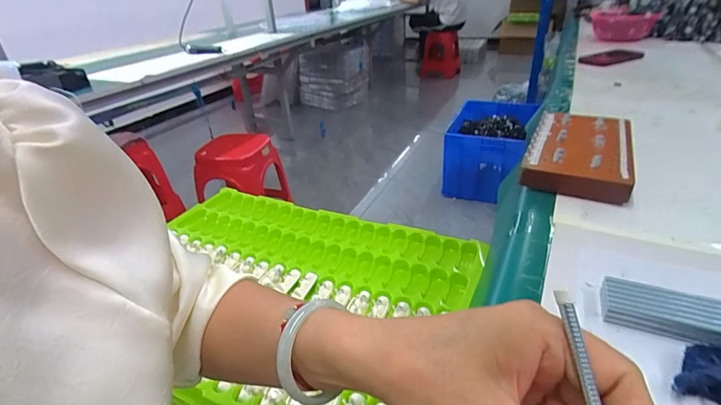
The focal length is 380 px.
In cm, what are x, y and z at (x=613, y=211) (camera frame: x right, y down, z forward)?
(27.8, 1.0, 42.1)

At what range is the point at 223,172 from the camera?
163.3cm

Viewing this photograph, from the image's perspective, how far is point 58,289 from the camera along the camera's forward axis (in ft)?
0.615

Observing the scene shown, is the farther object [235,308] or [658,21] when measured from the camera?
[658,21]

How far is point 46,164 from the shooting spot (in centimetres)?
17.4

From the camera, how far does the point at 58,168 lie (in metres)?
0.178

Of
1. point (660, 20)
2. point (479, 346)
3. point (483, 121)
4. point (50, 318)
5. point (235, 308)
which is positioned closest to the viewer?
point (479, 346)

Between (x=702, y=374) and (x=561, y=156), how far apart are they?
11.38 inches

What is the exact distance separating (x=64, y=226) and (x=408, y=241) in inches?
21.96

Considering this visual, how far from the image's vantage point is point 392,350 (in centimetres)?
17.1

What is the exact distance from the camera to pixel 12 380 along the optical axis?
0.161 m

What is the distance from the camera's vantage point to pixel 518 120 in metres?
2.161

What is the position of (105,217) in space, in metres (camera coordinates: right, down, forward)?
(-0.133, 0.008, 0.200)

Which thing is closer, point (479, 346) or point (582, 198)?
point (479, 346)

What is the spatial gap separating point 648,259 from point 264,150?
1.516 meters

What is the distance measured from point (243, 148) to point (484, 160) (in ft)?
3.921

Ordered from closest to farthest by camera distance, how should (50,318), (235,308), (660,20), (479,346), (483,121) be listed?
(479,346), (50,318), (235,308), (660,20), (483,121)

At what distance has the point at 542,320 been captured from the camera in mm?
161

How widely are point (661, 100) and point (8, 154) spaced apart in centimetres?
94.8

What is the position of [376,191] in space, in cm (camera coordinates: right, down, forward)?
(10.9, -7.3, 255.2)

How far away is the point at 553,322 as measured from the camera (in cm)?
16.0

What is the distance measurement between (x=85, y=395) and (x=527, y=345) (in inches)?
8.11

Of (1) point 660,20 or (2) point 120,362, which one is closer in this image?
(2) point 120,362
